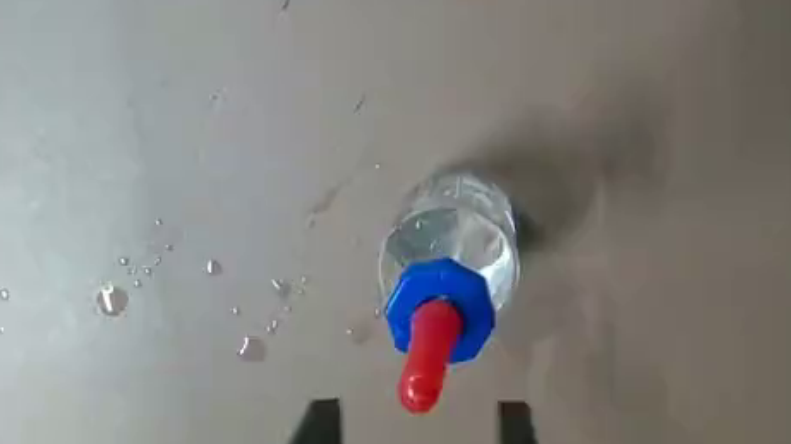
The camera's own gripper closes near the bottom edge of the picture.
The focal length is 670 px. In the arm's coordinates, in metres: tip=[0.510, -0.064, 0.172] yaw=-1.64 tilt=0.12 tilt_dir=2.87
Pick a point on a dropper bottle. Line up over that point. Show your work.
Dropper bottle: at (448, 268)
Going straight down, the gripper lands at: (431, 369)
Error right in the picture ≈ 0.004 m
Error up in the picture ≈ 0.017 m
Picture right, in the arm's axes = (cos(yaw), sin(yaw)) = (cos(-1.64), sin(-1.64)) = (-0.069, -0.998)
Picture up, in the arm's axes = (-sin(yaw), cos(yaw)) = (0.998, -0.069)
Move = error right · picture right + error up · picture up = 0.004 · (-0.069, -0.998) + 0.017 · (0.998, -0.069) = (0.017, -0.005) m
Goal = tip + move = (0.510, -0.064) + (0.017, -0.005) = (0.527, -0.069) m
Distance to move = √(0.017² + (-0.005)²) = 0.018 m
Already lined up (within 0.02 m)? 0.018 < 0.02, so yes
